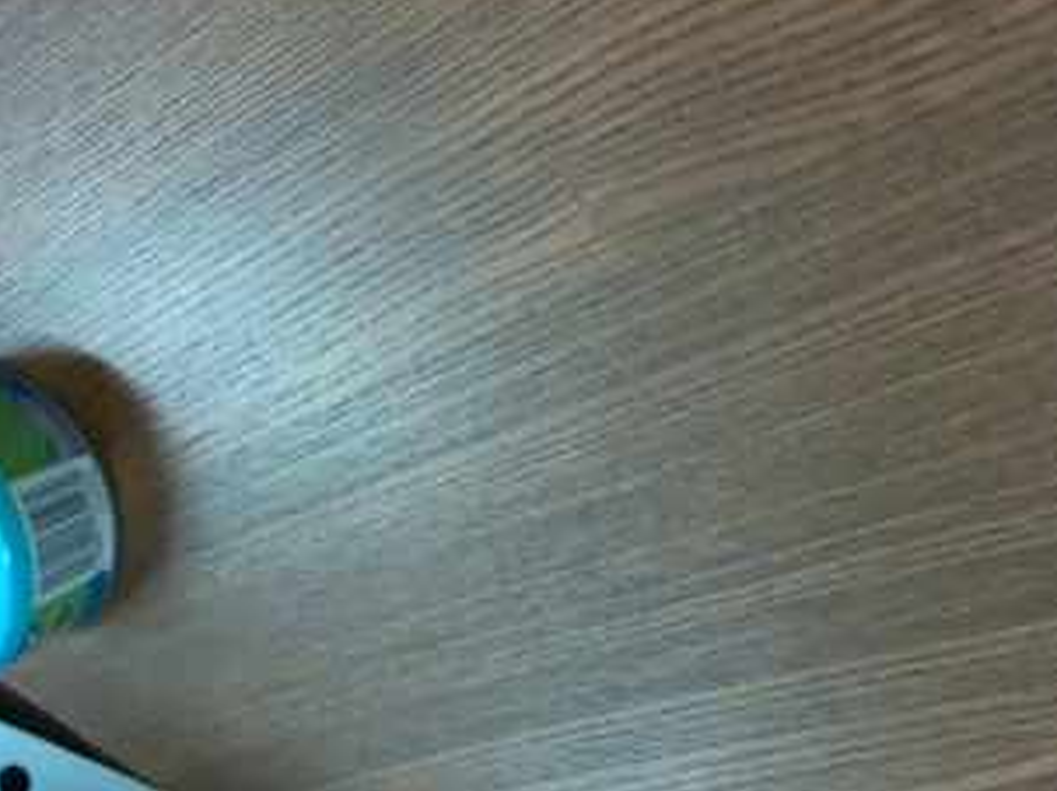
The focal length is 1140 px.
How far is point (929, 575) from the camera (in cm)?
21.0
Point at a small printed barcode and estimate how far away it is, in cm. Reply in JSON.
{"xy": [64, 505], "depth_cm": 25.9}
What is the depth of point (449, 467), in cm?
24.1
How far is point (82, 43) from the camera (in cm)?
24.7
